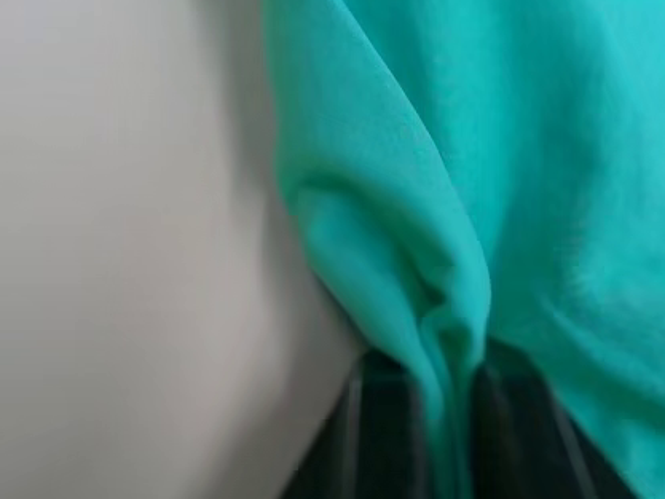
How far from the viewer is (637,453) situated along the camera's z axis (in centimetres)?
8.4

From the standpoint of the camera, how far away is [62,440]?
8.6cm

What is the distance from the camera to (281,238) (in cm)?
9.9

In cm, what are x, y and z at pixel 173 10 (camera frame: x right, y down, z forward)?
(-2.9, -4.4, 12.0)

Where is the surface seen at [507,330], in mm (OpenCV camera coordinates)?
(26, 12, 89)

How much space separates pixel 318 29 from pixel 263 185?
0.083 ft

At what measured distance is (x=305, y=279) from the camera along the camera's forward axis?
0.314ft

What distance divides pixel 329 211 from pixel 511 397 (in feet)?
0.12

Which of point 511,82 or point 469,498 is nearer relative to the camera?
point 469,498

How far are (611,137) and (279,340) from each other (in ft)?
0.20

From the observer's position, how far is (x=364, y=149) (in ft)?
0.29

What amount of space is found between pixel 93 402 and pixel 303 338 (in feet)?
0.10

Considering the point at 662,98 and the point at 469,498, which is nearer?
the point at 469,498

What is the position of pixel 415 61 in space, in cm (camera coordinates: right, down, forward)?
(1.3, -3.0, 9.9)

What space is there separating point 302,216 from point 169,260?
22mm

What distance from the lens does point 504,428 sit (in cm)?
6.5

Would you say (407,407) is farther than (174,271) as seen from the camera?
No

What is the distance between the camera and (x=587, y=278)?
0.09 meters

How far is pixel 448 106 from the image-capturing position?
0.10 metres

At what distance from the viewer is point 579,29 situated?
0.10m

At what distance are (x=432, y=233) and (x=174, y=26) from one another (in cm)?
6.6
